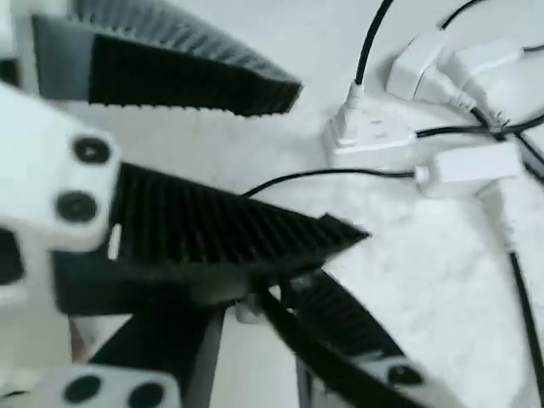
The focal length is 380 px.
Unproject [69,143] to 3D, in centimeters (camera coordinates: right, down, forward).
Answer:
(-3.3, -1.0, 6.1)

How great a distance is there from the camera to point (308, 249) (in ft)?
0.268

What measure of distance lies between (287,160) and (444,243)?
110 mm

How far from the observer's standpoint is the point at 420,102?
27.4cm

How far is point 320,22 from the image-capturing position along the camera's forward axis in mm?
327

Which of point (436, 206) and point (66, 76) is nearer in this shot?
point (66, 76)

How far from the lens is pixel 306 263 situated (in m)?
0.082

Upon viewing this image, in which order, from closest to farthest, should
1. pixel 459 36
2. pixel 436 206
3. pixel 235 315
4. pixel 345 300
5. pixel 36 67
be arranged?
pixel 36 67, pixel 345 300, pixel 235 315, pixel 436 206, pixel 459 36

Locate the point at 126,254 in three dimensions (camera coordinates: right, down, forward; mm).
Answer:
(-25, 8, 63)

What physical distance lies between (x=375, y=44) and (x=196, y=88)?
0.249 meters

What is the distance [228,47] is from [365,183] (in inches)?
6.29

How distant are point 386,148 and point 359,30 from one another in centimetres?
13.8

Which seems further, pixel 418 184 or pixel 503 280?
pixel 418 184

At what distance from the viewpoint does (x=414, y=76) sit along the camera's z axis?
254 millimetres

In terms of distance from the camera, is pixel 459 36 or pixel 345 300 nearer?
pixel 345 300

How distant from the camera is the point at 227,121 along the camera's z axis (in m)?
0.279

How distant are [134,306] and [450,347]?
17.5 centimetres

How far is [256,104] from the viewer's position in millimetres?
111

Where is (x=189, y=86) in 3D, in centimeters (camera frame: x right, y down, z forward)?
(-2.4, -3.1, 10.1)

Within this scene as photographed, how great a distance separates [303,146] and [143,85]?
17.4 cm

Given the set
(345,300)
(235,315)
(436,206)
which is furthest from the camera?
(436,206)

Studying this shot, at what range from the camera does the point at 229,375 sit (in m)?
0.194

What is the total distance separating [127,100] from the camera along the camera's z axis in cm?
9.9
